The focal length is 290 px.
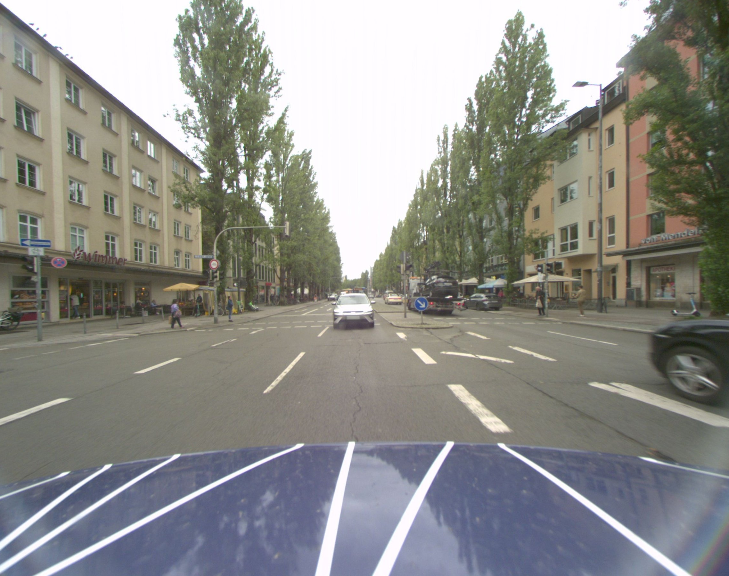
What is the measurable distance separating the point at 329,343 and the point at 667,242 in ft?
80.5

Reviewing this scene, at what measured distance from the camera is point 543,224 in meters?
33.8

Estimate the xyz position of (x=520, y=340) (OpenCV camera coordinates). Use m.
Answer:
(4.99, 1.71, 9.55)

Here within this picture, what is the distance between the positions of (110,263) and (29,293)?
4.33 metres

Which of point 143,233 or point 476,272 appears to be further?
point 476,272

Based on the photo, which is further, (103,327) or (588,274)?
(588,274)

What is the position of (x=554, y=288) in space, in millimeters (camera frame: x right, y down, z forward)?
(20298, 70, 32266)

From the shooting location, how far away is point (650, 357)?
7.21m

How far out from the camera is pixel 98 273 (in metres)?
18.9

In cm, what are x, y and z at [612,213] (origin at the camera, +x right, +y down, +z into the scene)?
(2008, -598, 2478)

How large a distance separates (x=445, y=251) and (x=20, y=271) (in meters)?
48.7

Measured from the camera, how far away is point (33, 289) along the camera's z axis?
1488cm

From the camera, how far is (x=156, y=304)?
24.0 metres

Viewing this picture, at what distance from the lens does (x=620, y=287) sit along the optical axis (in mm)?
24004

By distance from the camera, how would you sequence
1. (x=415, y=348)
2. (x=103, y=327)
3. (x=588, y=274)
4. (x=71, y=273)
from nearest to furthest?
(x=415, y=348)
(x=103, y=327)
(x=71, y=273)
(x=588, y=274)

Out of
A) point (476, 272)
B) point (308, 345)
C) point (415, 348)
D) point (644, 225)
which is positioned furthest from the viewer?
point (476, 272)

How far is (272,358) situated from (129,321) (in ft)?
56.0

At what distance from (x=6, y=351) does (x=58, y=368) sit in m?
5.05

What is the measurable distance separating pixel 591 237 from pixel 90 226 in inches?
1514

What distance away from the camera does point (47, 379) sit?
6.01 metres

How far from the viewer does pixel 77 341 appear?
11178 mm

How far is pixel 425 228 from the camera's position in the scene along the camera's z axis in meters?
65.1

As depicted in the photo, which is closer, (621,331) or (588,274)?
(621,331)
